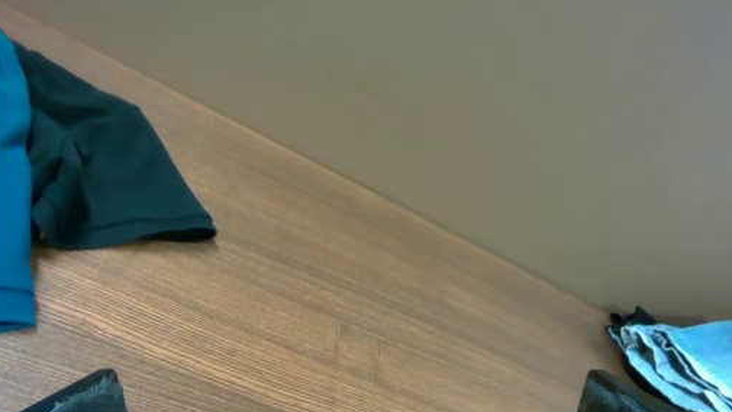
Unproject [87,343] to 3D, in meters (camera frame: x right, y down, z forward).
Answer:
(-0.157, 0.077, 0.257)

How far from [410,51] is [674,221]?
437mm

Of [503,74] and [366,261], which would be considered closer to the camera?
[366,261]

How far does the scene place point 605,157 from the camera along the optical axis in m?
0.610

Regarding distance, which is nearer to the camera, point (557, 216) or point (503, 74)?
point (503, 74)

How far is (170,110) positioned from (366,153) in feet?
0.789

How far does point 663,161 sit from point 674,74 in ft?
0.369

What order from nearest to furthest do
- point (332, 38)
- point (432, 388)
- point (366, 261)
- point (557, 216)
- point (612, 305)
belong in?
point (432, 388) → point (366, 261) → point (332, 38) → point (557, 216) → point (612, 305)

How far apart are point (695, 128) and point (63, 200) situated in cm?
67.1

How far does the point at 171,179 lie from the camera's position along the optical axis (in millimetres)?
409

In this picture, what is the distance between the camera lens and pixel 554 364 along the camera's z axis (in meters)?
0.517

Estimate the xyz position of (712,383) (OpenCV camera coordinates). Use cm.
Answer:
(39.0, 20.0, 52.4)

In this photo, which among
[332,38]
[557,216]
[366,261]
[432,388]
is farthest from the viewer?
[557,216]

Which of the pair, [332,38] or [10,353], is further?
[332,38]

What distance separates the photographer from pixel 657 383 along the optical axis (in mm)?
552

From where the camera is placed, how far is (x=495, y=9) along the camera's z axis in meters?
0.526

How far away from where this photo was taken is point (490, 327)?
512 mm

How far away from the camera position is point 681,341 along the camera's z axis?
2.044 ft

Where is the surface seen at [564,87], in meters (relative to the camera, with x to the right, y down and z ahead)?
(0.235, -0.139, 0.566)

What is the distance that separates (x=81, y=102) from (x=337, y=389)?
13.16 inches

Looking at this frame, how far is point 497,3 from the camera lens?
1.716ft

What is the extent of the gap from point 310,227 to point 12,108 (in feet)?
0.878

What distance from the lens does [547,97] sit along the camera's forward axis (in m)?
0.573
